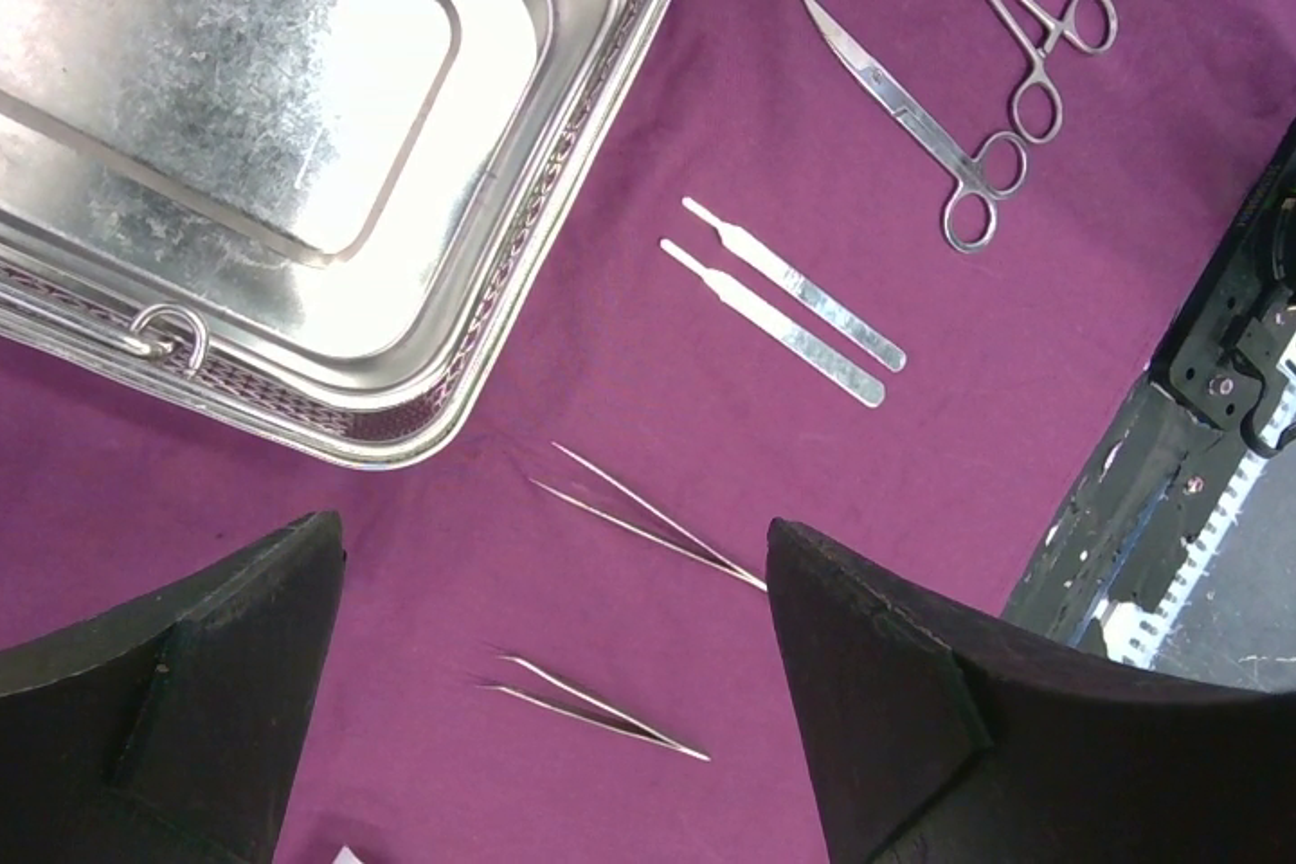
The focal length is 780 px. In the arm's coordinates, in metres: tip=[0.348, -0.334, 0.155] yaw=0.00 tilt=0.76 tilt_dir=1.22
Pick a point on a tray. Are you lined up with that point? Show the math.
Tray: at (229, 197)
Spot straight below the gripper: (441, 427)
Offset right in the image ≈ -0.064 m
Offset up in the image ≈ 0.074 m
Image right, in the arm's axes = (cos(yaw), sin(yaw)) = (cos(0.00), sin(0.00)) = (1.000, 0.000)
Image up, in the arm's axes = (-sin(yaw), cos(yaw)) = (0.000, 1.000)
Move = offset right × image right + offset up × image up = -0.064 × (1.000, 0.000) + 0.074 × (0.000, 1.000) = (-0.064, 0.074) m
New position = tip + move = (0.348, -0.334) + (-0.064, 0.074) = (0.284, -0.260) m
Distance to move = √((-0.064)² + 0.074²) = 0.098 m
Lined up (within 0.02 m)? 0.098 ≥ 0.02, so no
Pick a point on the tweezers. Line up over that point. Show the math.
Tweezers: at (605, 719)
Spot straight below the gripper: (441, 427)
Offset right in the image ≈ 0.065 m
Offset up in the image ≈ -0.127 m
Image right, in the arm's axes = (cos(yaw), sin(yaw)) = (cos(0.00), sin(0.00)) = (1.000, 0.000)
Image up, in the arm's axes = (-sin(yaw), cos(yaw)) = (0.000, 1.000)
Move = offset right × image right + offset up × image up = 0.065 × (1.000, 0.000) + (-0.127) × (0.000, 1.000) = (0.065, -0.127) m
New position = tip + move = (0.348, -0.334) + (0.065, -0.127) = (0.413, -0.461) m
Distance to move = √(0.065² + (-0.127)²) = 0.143 m
Already lined up (within 0.02 m)? 0.143 ≥ 0.02, so no
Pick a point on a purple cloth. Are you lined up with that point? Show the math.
Purple cloth: at (27, 494)
Spot straight below the gripper: (441, 427)
Offset right in the image ≈ -0.128 m
Offset up in the image ≈ -0.015 m
Image right, in the arm's axes = (cos(yaw), sin(yaw)) = (cos(0.00), sin(0.00)) = (1.000, 0.000)
Image up, in the arm's axes = (-sin(yaw), cos(yaw)) = (0.000, 1.000)
Move = offset right × image right + offset up × image up = -0.128 × (1.000, 0.000) + (-0.015) × (0.000, 1.000) = (-0.128, -0.015) m
New position = tip + move = (0.348, -0.334) + (-0.128, -0.015) = (0.220, -0.349) m
Distance to move = √((-0.128)² + (-0.015)²) = 0.129 m
Lined up (within 0.02 m)? 0.129 ≥ 0.02, so no
